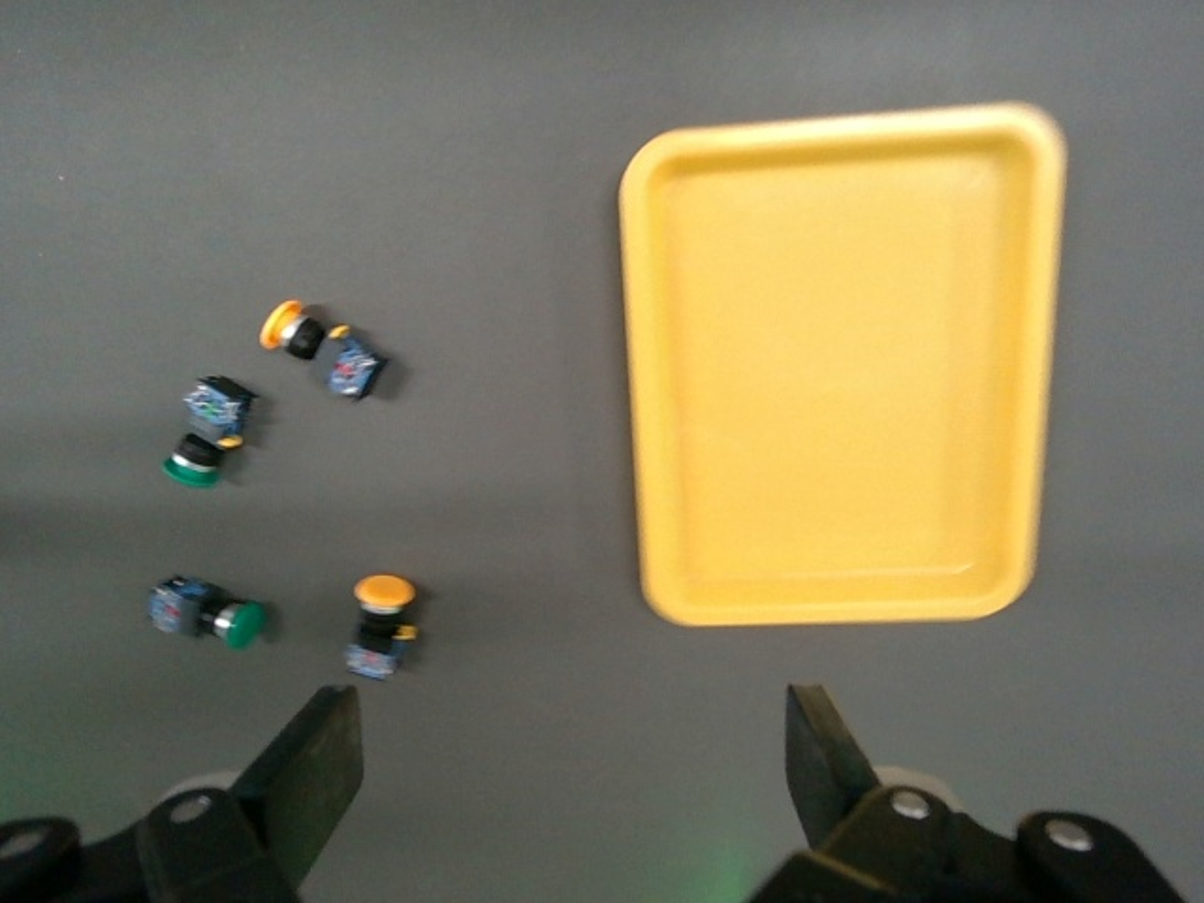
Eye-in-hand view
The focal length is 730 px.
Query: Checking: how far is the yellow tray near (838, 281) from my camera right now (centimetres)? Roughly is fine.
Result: 48cm.
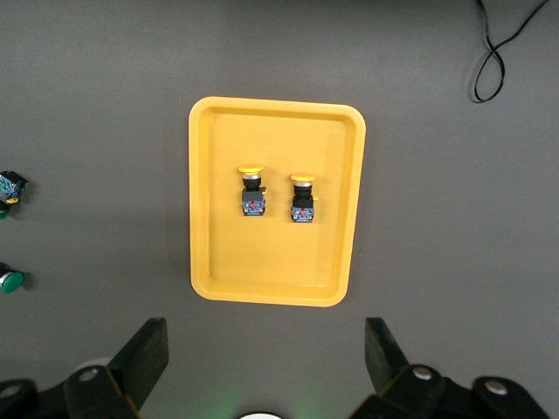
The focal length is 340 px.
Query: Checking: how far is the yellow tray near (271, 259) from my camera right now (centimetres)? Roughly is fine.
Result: 59cm.
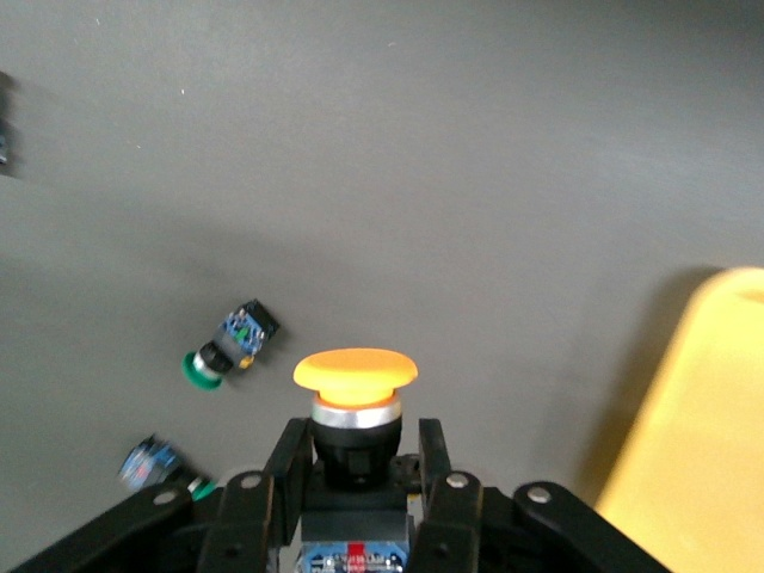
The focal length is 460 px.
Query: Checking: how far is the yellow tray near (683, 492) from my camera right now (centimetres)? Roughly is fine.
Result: 37cm.
